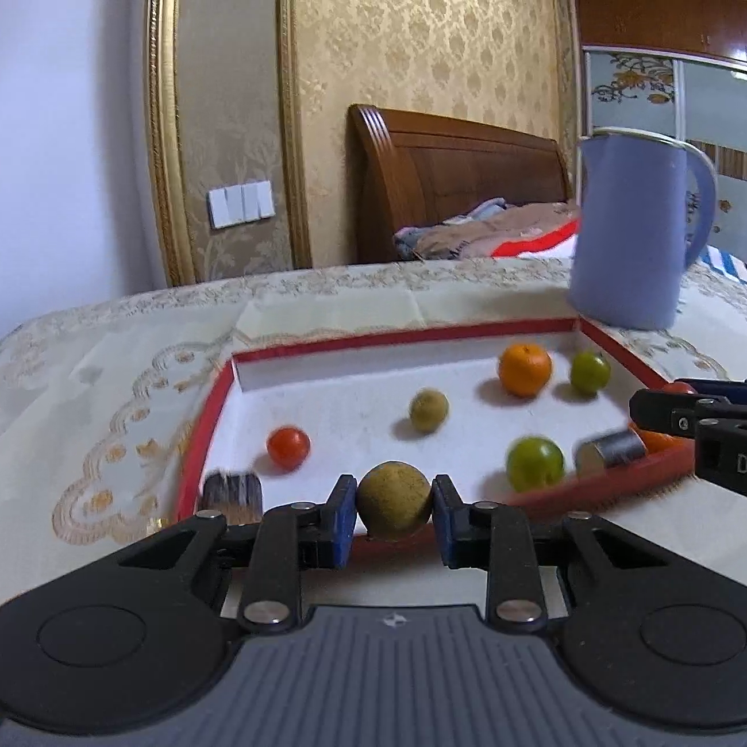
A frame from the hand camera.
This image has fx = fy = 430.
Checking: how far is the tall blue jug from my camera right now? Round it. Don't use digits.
forty-two centimetres

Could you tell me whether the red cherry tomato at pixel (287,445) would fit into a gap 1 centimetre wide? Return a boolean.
false

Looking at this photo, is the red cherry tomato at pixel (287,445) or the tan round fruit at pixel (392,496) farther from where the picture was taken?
the red cherry tomato

